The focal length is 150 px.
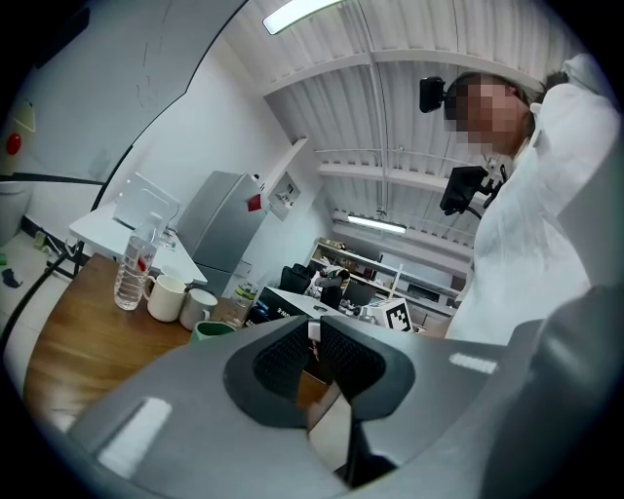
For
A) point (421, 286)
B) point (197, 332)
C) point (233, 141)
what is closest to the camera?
point (197, 332)

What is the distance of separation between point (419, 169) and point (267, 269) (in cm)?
283.6

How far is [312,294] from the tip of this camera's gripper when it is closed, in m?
2.322

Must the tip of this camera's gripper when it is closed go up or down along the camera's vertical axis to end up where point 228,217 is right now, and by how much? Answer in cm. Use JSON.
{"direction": "up", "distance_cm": 28.9}

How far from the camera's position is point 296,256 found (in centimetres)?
307.6

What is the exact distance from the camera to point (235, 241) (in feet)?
4.234

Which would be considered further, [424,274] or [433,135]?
[424,274]

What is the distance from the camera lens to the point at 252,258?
6.740 feet

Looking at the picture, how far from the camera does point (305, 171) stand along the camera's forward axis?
8.121 ft

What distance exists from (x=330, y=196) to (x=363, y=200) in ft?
2.851

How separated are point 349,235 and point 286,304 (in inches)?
140.40

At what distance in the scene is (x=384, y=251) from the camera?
3.656 metres

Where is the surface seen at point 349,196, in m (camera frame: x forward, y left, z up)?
(3.169, -0.808, 1.106)

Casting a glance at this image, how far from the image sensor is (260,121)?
161.1 cm

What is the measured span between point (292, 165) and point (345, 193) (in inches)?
55.97

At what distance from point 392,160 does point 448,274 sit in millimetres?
3286

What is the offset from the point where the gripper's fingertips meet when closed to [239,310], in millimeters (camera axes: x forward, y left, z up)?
(263, 218, -131)

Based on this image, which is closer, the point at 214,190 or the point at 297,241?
the point at 214,190

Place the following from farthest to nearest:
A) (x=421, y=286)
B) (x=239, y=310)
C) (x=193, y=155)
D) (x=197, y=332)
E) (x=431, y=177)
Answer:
(x=421, y=286), (x=431, y=177), (x=193, y=155), (x=239, y=310), (x=197, y=332)

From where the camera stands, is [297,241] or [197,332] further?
[297,241]

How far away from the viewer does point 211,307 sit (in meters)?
0.318

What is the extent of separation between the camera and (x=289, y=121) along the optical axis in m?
1.997

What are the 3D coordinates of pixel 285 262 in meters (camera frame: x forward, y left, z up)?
(2.779, 0.542, -0.329)

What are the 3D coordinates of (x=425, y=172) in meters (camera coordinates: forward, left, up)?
(1.697, -1.617, 1.064)

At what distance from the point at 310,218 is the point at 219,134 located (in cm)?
220.7

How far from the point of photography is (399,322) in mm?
210

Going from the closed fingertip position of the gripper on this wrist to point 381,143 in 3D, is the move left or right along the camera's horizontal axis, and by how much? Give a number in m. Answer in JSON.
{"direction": "right", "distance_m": 0.848}
